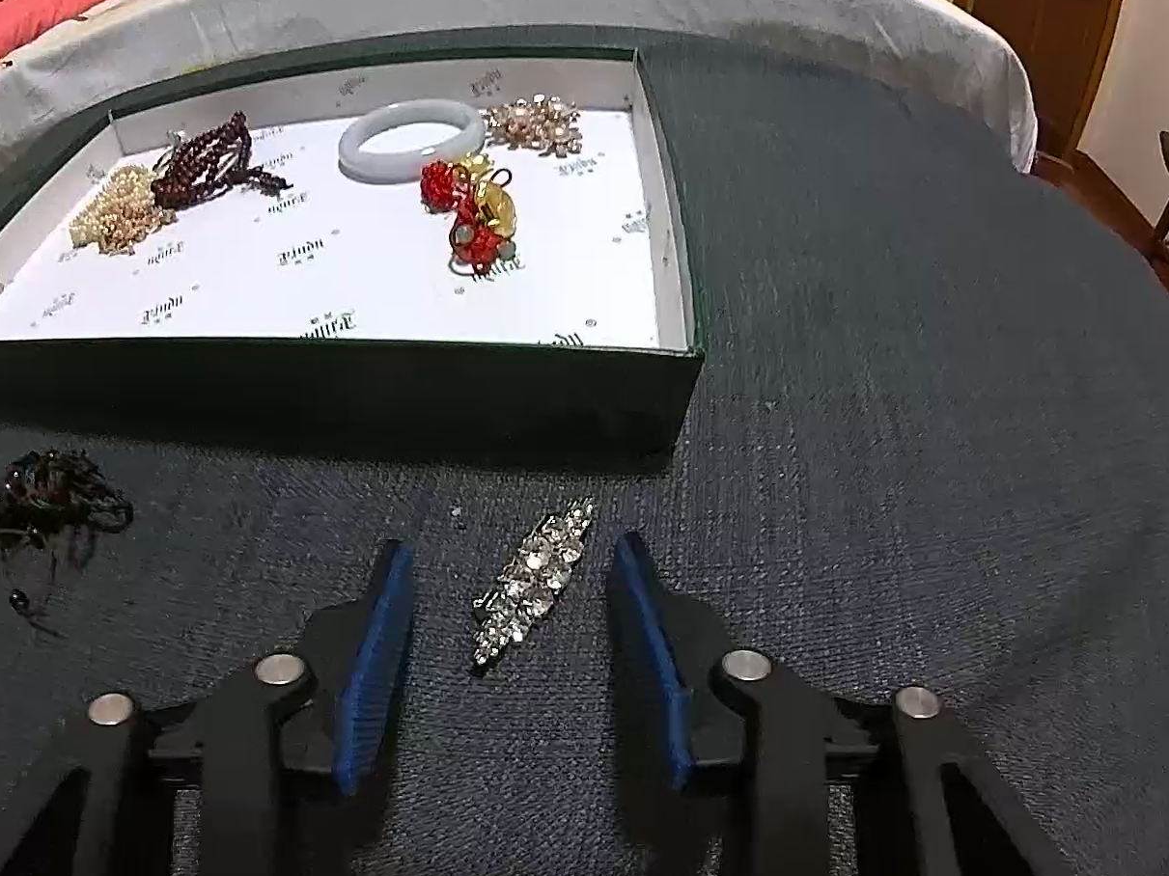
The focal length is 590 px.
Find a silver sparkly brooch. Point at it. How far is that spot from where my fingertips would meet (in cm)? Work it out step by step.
Where the fingertips would meet: at (518, 571), depth ≈ 12.9 cm
Silver sparkly brooch: at (535, 578), depth ≈ 12.4 cm
Ahead = object depth - fingertip depth = 12.4 - 12.9 = -0.5 cm
Right of the fingertips ≈ 0.4 cm
Down from the fingertips ≈ 0.0 cm
Total distance = sqrt(ahead^2 + right^2 + down^2) = sqrt((-0.5)^2 + 0.4^2 + 0.0^2) = 0.6 cm
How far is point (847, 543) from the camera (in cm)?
13.0
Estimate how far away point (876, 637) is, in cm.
11.3
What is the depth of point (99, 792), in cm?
4.7
